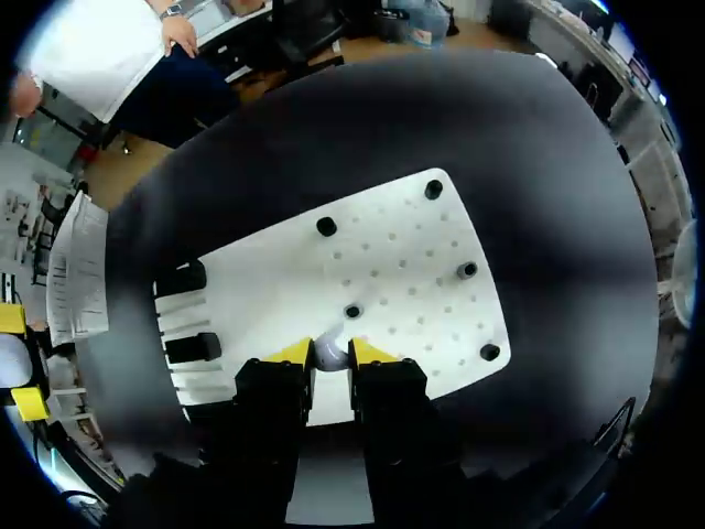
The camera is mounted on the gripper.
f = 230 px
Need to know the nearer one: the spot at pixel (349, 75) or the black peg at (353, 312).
The black peg at (353, 312).
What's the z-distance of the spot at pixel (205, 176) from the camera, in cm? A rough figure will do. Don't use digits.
Twenty-one centimetres.
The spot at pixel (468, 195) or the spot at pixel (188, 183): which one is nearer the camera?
The spot at pixel (468, 195).
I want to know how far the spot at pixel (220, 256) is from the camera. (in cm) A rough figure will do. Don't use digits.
Eighteen centimetres.
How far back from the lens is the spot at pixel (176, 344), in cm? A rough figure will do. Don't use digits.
Fifteen centimetres.
